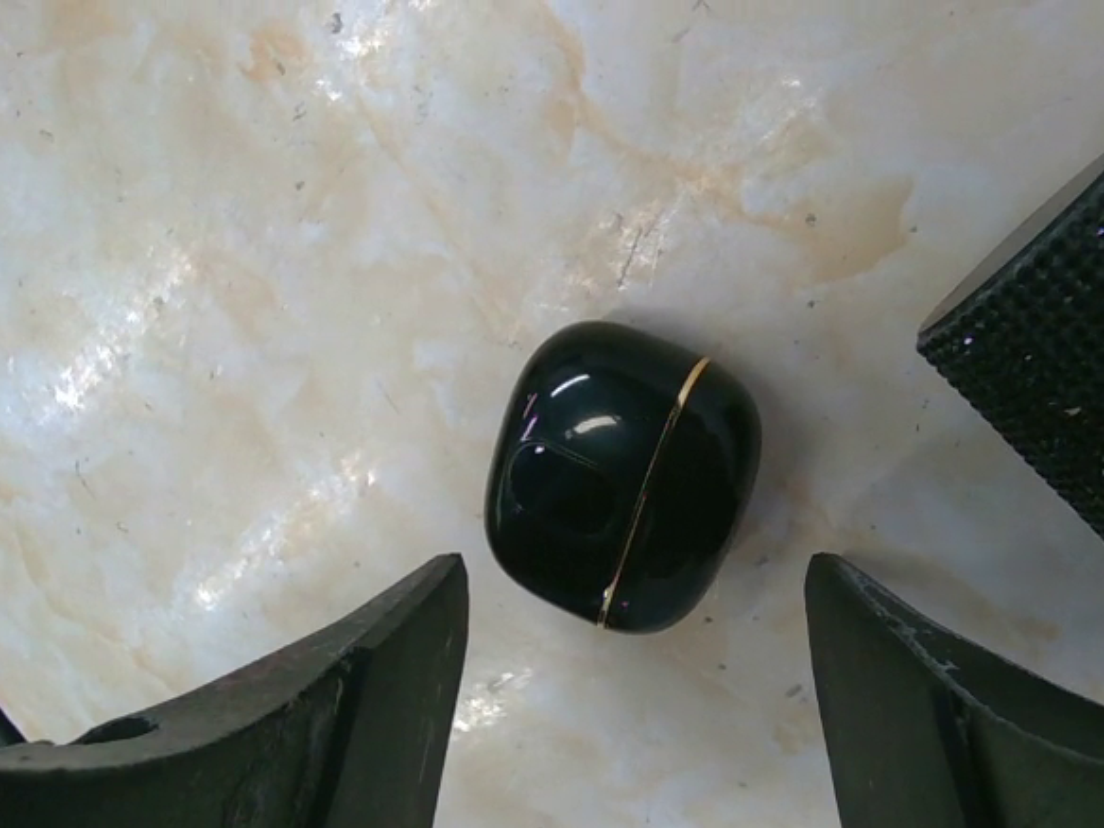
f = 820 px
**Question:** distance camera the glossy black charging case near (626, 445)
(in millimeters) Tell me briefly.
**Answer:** The glossy black charging case near (626, 445) has a depth from the camera of 132 mm.

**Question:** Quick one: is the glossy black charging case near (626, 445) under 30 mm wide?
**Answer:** no

